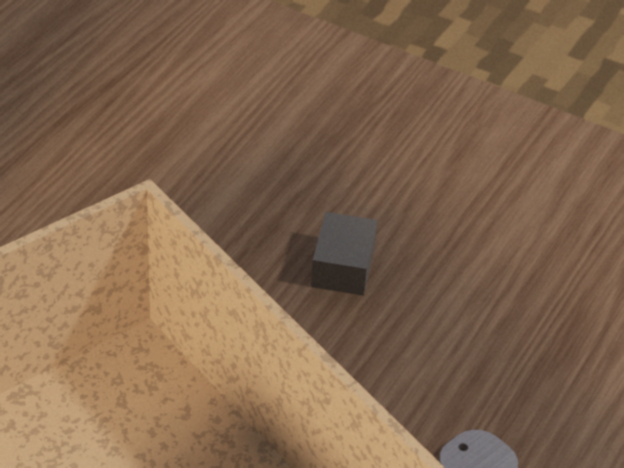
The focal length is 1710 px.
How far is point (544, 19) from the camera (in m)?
2.14
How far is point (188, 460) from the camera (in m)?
0.65
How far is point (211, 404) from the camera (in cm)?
67.3
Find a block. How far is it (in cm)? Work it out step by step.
Pixel: (344, 253)
Endpoints: (337, 291), (350, 215)
Apparent span = √((350 - 337)² + (291 - 215)²) = 77 px
Actual span ≈ 3.5 cm
Depth = focal length × actual span / apparent span = 1710 × 3.5 / 77 = 77.7 cm
